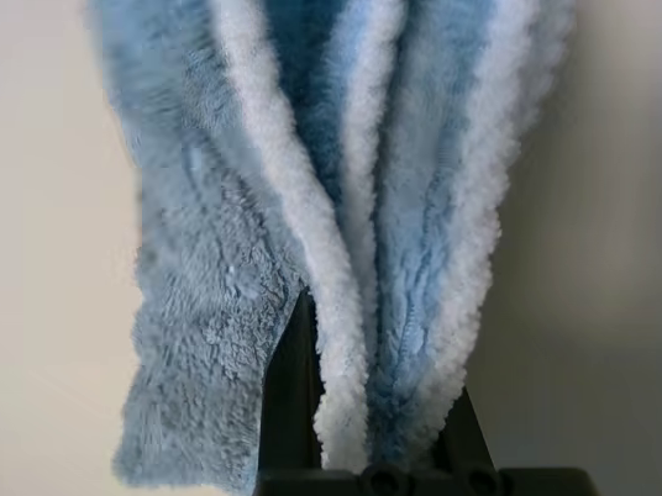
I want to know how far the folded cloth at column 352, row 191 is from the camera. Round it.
11cm
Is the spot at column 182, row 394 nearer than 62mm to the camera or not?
no
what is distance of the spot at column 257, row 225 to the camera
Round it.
13cm
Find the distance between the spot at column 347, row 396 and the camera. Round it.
9cm
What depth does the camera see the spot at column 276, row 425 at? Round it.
9cm
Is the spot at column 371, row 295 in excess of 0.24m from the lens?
no
